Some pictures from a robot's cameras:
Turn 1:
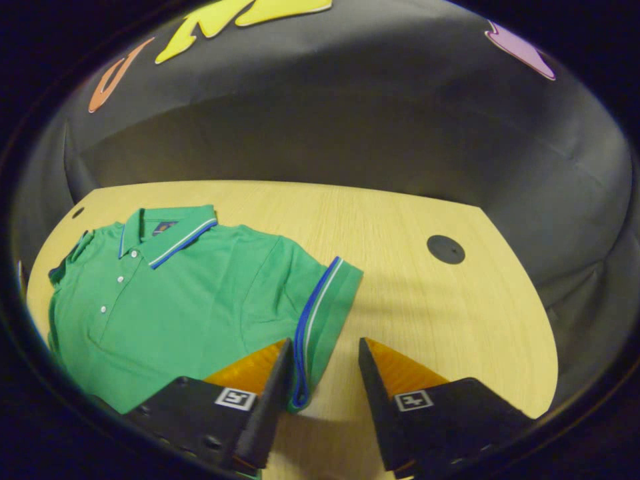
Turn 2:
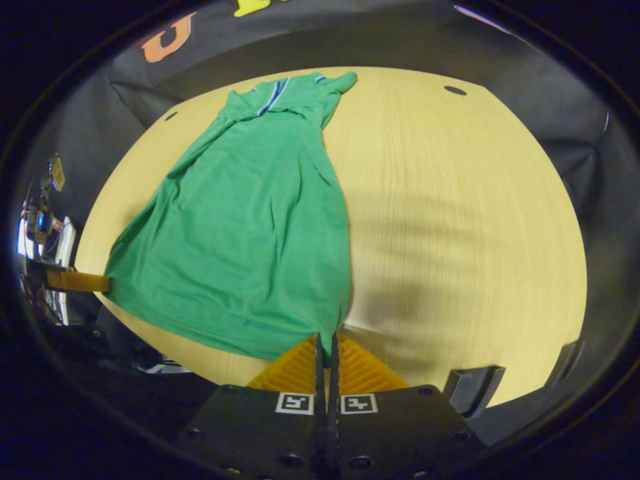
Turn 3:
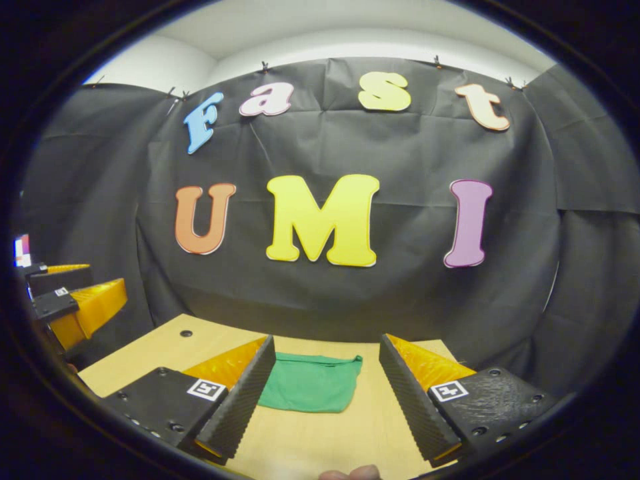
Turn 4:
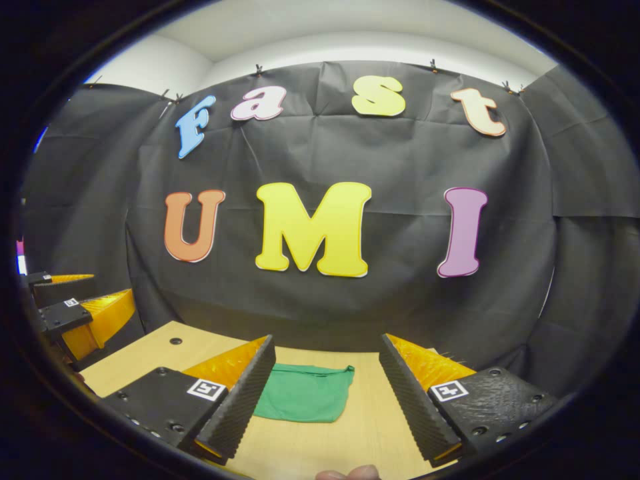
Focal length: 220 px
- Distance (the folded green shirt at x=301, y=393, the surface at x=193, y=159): 1.020 metres
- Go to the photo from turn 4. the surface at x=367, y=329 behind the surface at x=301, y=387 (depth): 0.167 metres
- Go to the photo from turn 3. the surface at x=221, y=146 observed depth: 0.729 metres
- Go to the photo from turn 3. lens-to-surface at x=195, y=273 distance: 0.726 metres
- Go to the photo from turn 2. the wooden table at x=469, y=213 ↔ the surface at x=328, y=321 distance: 0.184 metres
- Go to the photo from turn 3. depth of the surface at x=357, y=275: 0.635 metres
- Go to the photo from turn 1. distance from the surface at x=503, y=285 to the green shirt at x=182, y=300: 0.353 metres
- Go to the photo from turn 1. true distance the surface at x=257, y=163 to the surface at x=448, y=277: 0.332 metres
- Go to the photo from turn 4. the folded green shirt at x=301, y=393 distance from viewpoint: 0.441 metres
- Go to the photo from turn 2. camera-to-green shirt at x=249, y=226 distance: 0.212 metres
